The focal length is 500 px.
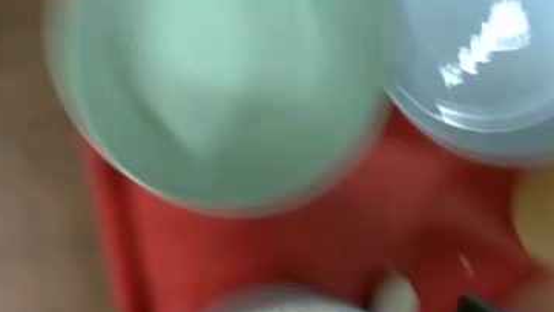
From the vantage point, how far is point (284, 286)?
25.0 centimetres

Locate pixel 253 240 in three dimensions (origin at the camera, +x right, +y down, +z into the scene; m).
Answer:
(-0.012, 0.040, 0.240)

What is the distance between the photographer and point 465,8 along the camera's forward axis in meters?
0.248

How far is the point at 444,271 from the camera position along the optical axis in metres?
0.277

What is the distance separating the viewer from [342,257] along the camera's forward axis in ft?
0.842

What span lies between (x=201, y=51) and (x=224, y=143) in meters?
0.041

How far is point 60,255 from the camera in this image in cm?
21.5

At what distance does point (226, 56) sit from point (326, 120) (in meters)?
0.052

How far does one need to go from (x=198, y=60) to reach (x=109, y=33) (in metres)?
0.045

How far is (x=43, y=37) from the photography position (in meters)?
0.196

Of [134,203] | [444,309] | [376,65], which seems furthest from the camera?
[444,309]

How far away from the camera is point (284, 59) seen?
222 millimetres

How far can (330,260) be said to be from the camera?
25.5cm

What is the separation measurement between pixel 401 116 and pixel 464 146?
31mm

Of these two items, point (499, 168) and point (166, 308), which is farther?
point (499, 168)

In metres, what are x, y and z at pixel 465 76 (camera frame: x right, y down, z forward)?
(0.090, -0.039, 0.254)

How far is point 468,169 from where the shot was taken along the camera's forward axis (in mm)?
269

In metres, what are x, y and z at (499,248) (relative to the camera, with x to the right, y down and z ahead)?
(0.118, 0.049, 0.284)

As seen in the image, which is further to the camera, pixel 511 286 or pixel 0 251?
pixel 511 286

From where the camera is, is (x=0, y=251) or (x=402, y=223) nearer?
(x=0, y=251)

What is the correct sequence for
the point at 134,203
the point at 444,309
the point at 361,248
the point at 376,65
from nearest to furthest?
the point at 376,65, the point at 134,203, the point at 361,248, the point at 444,309

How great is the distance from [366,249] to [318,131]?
0.275 feet

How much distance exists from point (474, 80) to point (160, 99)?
0.503 feet
